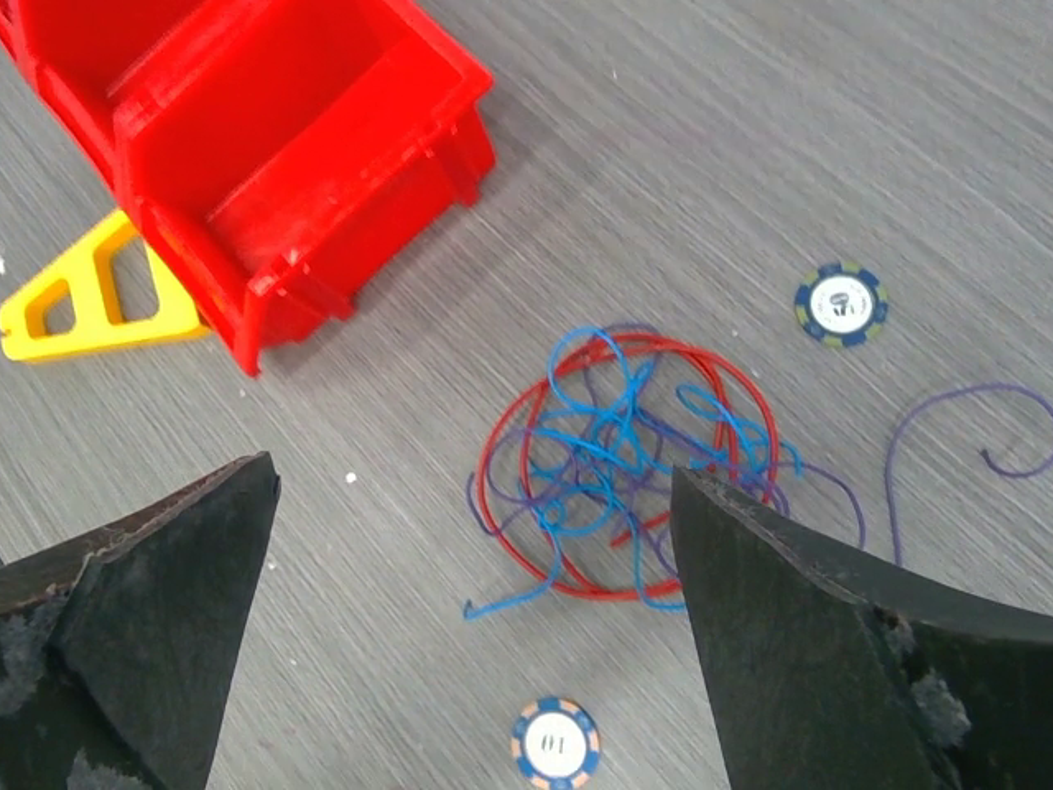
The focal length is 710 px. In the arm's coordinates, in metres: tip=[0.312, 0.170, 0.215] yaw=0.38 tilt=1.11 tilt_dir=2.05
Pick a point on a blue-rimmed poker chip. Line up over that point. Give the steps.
Blue-rimmed poker chip: pixel (553, 731)
Going straight down, the gripper lands at: (561, 520)
Offset right in the image: about -0.005 m
Offset up in the image: about -0.096 m
Image right, in the arm's axes = (cos(yaw), sin(yaw)) = (cos(0.38), sin(0.38)) = (0.929, 0.371)
Image up, in the arm's axes = (-sin(yaw), cos(yaw)) = (-0.371, 0.929)
Move = offset right * image right + offset up * image up = -0.005 * (0.929, 0.371) + (-0.096) * (-0.371, 0.929) = (0.031, -0.091) m
New position = tip + move = (0.312, 0.170) + (0.031, -0.091) = (0.343, 0.079) m
Length of the move = sqrt(0.031^2 + (-0.091)^2) = 0.096 m
Already lined up (within 0.02 m)? 0.096 >= 0.02, so no
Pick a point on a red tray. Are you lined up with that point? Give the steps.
Red tray: pixel (272, 122)
Going straight down, the gripper lands at: (561, 520)
Offset right in the image: about -0.151 m
Offset up in the image: about 0.215 m
Image right, in the arm's axes = (cos(yaw), sin(yaw)) = (cos(0.38), sin(0.38)) = (0.929, 0.371)
Image up, in the arm's axes = (-sin(yaw), cos(yaw)) = (-0.371, 0.929)
Move = offset right * image right + offset up * image up = -0.151 * (0.929, 0.371) + 0.215 * (-0.371, 0.929) = (-0.220, 0.144) m
New position = tip + move = (0.312, 0.170) + (-0.220, 0.144) = (0.092, 0.314) m
Length of the move = sqrt((-0.220)^2 + 0.144^2) = 0.263 m
Lined up (within 0.02 m)? 0.263 >= 0.02, so no
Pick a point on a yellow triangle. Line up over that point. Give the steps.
Yellow triangle: pixel (79, 278)
Going straight down, the gripper lands at: (561, 520)
Offset right in the image: about -0.274 m
Offset up in the image: about 0.139 m
Image right, in the arm's axes = (cos(yaw), sin(yaw)) = (cos(0.38), sin(0.38)) = (0.929, 0.371)
Image up, in the arm's axes = (-sin(yaw), cos(yaw)) = (-0.371, 0.929)
Move = offset right * image right + offset up * image up = -0.274 * (0.929, 0.371) + 0.139 * (-0.371, 0.929) = (-0.306, 0.027) m
New position = tip + move = (0.312, 0.170) + (-0.306, 0.027) = (0.006, 0.197) m
Length of the move = sqrt((-0.306)^2 + 0.027^2) = 0.307 m
Already lined up (within 0.02 m)? 0.307 >= 0.02, so no
